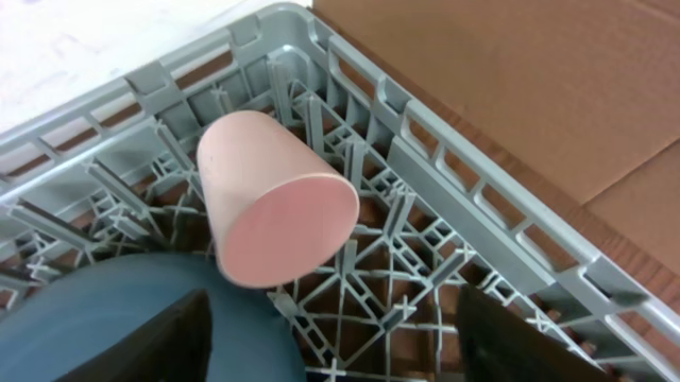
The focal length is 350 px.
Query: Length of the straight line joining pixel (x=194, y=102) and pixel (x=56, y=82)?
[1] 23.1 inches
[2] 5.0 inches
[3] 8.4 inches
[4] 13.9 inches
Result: 2
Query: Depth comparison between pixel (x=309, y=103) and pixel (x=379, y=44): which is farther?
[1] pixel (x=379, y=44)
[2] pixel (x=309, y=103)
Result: 1
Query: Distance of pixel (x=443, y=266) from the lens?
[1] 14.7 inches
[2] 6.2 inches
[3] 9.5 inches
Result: 3
